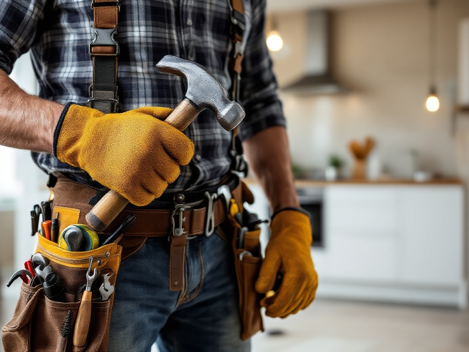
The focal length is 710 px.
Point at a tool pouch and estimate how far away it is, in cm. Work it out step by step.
Position in the image: (246, 267)
Edge pixels: (241, 182), (251, 336)
Size in the image = √((251 - 241)² + (336 - 182)²) = 154 px
Physical size ≈ 28.2 cm
Depth = focal length · physical size / size in the image = 710 · 28.2 / 154 = 130.0 cm
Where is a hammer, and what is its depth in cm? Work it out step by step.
Position in the image: (177, 119)
Edge pixels: (92, 228), (214, 77)
Size in the image = √((214 - 92)² + (228 - 77)²) = 194 px
Physical size ≈ 29.0 cm
Depth = focal length · physical size / size in the image = 710 · 29.0 / 194 = 106.1 cm
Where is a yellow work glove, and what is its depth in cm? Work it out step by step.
Position in the image: (123, 149)
Edge pixels: (55, 131), (187, 163)
Size in the image = √((187 - 55)² + (163 - 131)²) = 136 px
Physical size ≈ 19.5 cm
Depth = focal length · physical size / size in the image = 710 · 19.5 / 136 = 101.8 cm
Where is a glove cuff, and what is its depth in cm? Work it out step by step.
Position in the image: (59, 128)
Edge pixels: (53, 155), (67, 102)
Size in the image = √((67 - 53)² + (155 - 102)²) = 55 px
Physical size ≈ 7.8 cm
Depth = focal length · physical size / size in the image = 710 · 7.8 / 55 = 100.7 cm
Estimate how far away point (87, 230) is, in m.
1.062
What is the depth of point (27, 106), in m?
1.049
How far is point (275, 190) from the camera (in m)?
1.456
